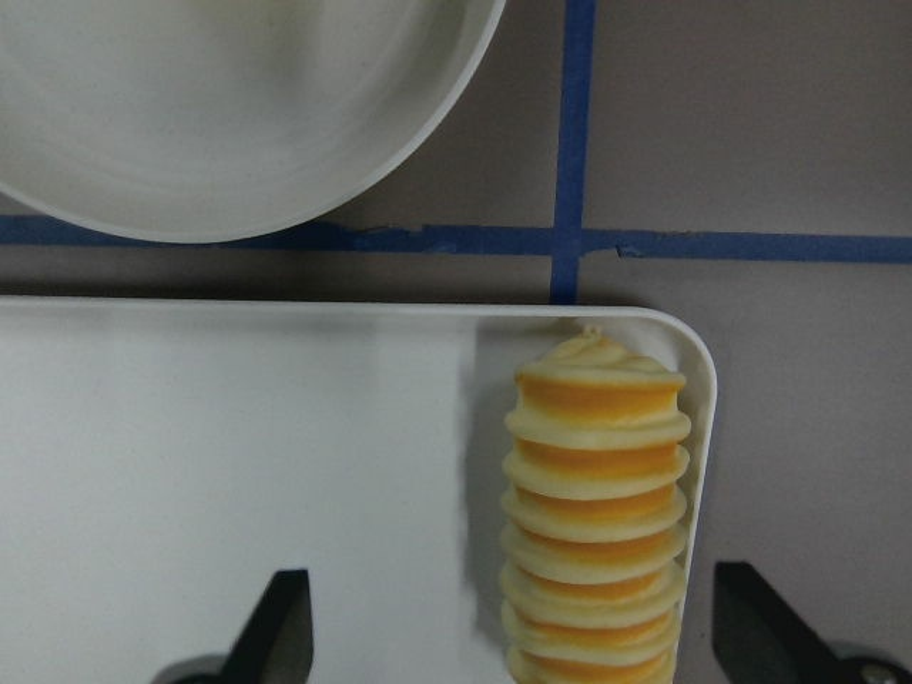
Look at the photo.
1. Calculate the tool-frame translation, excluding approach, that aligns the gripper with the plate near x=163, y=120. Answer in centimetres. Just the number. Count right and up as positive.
-10.7, 12.2
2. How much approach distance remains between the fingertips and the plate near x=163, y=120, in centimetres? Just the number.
6.6
